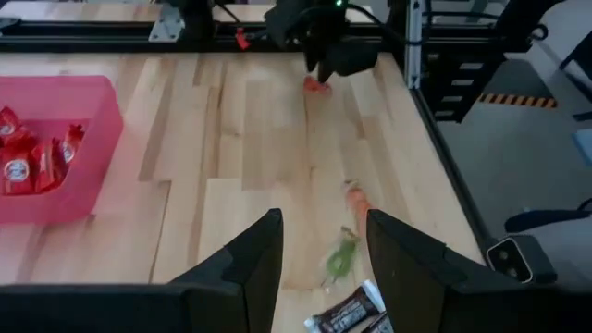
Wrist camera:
Along the tool axis, the small candy at x=70, y=144 sits beyond the tool tip by 10.4 inches.
The lateral shift required before the jaws line up with the small candy at x=70, y=144 is 11.7 inches left.
